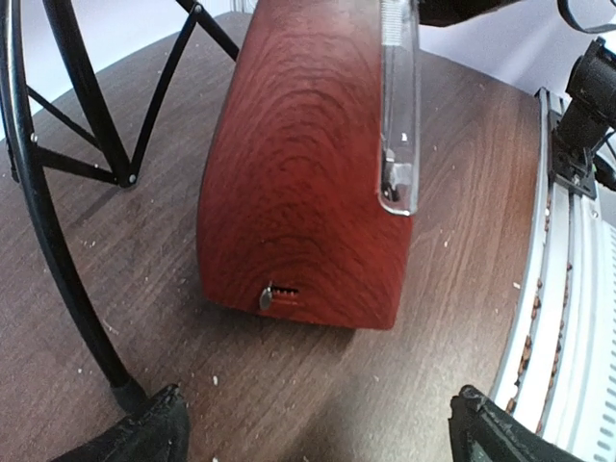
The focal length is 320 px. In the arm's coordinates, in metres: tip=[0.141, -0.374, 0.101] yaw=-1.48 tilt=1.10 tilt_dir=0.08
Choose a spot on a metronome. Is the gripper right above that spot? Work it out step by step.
Metronome: at (309, 199)
Going straight down, the gripper lands at: (313, 431)
Gap right in the image ~ -0.004 m
Gap up in the image ~ 0.073 m
Image right, in the arm's axes = (cos(yaw), sin(yaw)) = (cos(-1.48), sin(-1.48)) = (0.091, -0.996)
Image up, in the arm's axes = (-sin(yaw), cos(yaw)) = (0.996, 0.091)
Move = gap right * image right + gap up * image up = -0.004 * (0.091, -0.996) + 0.073 * (0.996, 0.091) = (0.072, 0.011) m
Goal = tip + move = (0.141, -0.374) + (0.072, 0.011) = (0.213, -0.363) m
Distance to move = sqrt(0.072**2 + 0.011**2) = 0.073 m
Lined up (within 0.02 m)? 0.073 >= 0.02, so no
